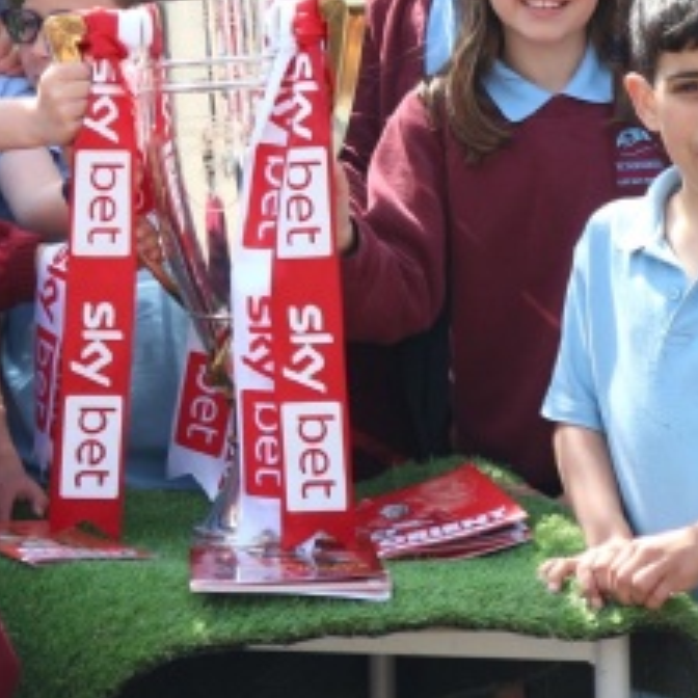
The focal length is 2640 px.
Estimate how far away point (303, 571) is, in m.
2.914
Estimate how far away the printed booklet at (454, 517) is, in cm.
309.9
